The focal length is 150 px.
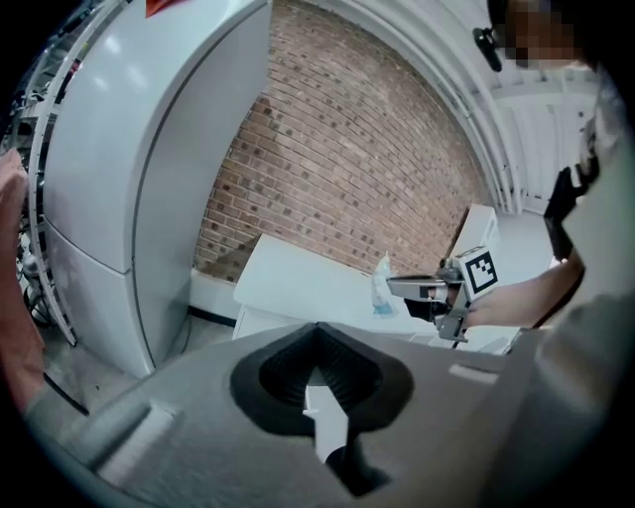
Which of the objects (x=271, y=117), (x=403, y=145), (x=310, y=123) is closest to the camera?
(x=271, y=117)

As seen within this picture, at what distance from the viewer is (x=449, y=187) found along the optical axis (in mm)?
1129

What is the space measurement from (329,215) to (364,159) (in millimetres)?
438

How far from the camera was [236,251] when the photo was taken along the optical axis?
85.0 centimetres

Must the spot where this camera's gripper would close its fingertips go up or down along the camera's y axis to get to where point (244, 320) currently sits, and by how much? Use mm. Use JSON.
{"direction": "down", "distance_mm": 152}

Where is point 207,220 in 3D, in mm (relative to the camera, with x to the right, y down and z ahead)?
(-634, -180, 745)

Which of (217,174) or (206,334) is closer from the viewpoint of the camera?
(217,174)

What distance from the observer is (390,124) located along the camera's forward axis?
2.621 ft

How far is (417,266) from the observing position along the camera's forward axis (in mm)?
1335

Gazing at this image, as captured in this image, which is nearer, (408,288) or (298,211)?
(408,288)

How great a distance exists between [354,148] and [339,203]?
0.369 metres

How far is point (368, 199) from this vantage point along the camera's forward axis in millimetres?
957

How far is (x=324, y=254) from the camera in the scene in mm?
1011

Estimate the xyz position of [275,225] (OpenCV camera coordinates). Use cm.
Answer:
(-25.0, -15.5, 86.0)

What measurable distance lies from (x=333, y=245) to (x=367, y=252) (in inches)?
11.36

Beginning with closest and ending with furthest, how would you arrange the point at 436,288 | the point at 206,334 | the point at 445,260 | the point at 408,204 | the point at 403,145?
the point at 436,288 → the point at 445,260 → the point at 206,334 → the point at 403,145 → the point at 408,204

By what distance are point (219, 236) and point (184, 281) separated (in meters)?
0.331

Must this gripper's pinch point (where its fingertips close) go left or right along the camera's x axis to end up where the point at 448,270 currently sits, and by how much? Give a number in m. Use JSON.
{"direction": "right", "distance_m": 0.215}

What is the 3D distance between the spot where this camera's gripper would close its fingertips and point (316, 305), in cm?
34.1

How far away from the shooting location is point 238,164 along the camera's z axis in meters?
0.690

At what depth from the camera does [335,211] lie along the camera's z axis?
92.7cm

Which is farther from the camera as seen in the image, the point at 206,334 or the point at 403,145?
the point at 403,145

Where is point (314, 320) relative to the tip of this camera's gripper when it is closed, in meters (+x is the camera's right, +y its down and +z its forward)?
(-0.017, 0.121, 0.248)

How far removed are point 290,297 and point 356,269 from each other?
81.2cm

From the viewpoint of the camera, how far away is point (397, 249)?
118.0 centimetres

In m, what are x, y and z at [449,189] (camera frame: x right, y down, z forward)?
(1.309, -0.624, 1.135)

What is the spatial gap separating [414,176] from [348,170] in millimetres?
586
